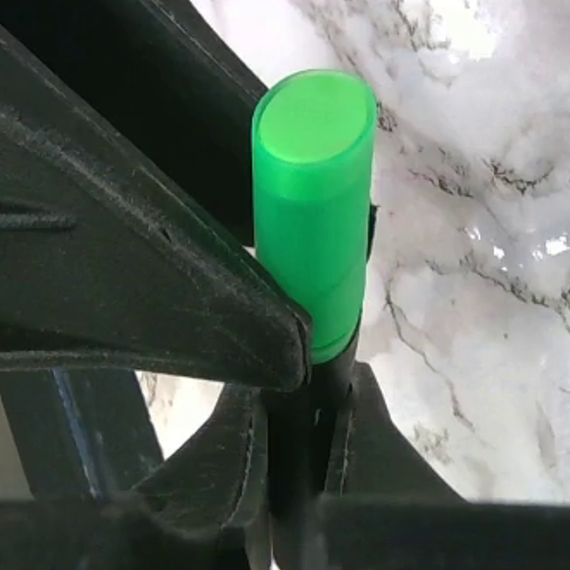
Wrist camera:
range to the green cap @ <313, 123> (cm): 8
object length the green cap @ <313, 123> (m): 0.04
